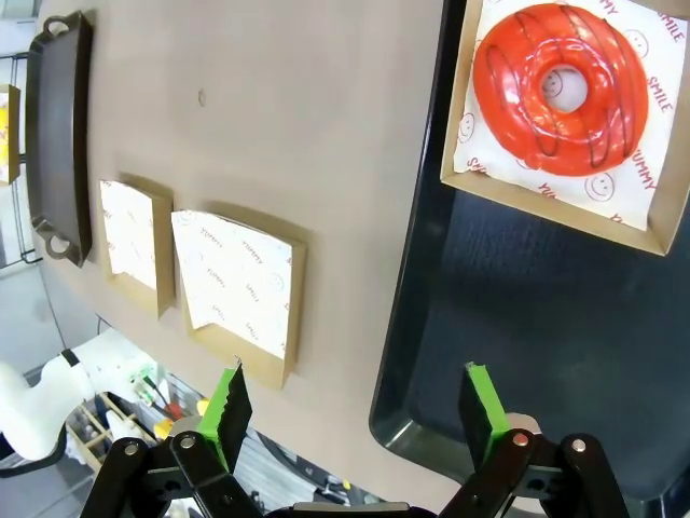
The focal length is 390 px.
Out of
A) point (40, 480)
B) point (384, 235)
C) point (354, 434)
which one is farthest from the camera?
point (40, 480)

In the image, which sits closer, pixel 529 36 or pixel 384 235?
pixel 529 36

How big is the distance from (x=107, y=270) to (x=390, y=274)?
1.283 ft

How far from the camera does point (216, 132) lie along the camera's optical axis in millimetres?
324

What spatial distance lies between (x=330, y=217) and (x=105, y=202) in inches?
12.36

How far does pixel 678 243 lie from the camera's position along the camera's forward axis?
0.171 meters

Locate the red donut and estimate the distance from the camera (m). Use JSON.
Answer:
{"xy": [562, 86], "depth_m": 0.168}

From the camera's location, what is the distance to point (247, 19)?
27.3 cm

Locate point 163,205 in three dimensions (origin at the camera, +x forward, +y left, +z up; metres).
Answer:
(0.370, 0.188, 0.064)

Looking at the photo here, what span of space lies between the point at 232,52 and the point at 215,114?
59 millimetres

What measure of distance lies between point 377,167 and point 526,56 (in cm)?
12.9

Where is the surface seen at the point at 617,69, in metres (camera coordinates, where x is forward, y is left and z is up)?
(0.139, -0.132, 0.096)

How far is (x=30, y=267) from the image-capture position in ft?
10.039

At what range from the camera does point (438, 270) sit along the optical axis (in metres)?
0.255

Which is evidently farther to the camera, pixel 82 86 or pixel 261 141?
pixel 82 86

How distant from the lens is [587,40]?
14.0cm

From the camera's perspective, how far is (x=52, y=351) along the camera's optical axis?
3.509 metres

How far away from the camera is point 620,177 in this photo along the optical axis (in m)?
0.173
